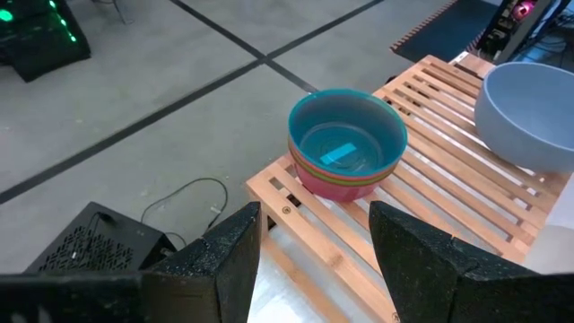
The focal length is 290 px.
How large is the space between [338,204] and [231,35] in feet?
7.980

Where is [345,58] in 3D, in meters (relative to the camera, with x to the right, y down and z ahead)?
(0.437, -0.824, 2.264)

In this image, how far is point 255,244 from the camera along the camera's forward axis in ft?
0.292

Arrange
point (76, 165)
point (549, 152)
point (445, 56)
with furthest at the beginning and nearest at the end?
1. point (445, 56)
2. point (76, 165)
3. point (549, 152)

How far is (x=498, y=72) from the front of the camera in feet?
1.183

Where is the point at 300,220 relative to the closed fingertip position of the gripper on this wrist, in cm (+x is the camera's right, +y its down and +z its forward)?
(0.0, 4.0, 19.5)

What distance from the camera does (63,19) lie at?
6.420 feet

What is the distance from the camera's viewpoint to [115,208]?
4.640ft

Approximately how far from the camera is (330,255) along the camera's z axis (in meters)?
0.283

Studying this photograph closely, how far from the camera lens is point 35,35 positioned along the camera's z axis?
1897mm

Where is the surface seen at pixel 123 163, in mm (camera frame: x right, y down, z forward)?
(-916, -2, 1585)

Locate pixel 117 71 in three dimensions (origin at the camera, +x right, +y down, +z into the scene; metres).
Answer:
(-1.241, -0.670, 2.075)

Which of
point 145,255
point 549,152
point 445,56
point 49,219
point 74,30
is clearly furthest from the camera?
point 445,56

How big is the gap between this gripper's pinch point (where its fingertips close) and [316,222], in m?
0.206

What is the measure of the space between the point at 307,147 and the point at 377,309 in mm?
175

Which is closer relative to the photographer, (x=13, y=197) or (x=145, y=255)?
(x=145, y=255)

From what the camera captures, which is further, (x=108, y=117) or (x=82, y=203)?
(x=108, y=117)

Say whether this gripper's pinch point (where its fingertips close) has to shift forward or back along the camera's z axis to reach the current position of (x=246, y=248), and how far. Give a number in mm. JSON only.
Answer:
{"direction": "back", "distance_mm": 31}

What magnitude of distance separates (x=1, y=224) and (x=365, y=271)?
180.6 cm

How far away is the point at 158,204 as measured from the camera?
143.3 centimetres

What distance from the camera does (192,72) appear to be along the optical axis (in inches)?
82.29

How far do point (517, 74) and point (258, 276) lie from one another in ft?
1.488

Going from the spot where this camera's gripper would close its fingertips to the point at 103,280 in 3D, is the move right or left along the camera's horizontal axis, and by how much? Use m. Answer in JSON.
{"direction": "left", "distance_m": 0.033}

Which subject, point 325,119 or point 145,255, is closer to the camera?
point 325,119

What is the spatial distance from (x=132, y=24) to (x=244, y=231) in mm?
2992

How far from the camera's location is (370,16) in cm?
271.5

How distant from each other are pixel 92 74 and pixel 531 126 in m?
2.467
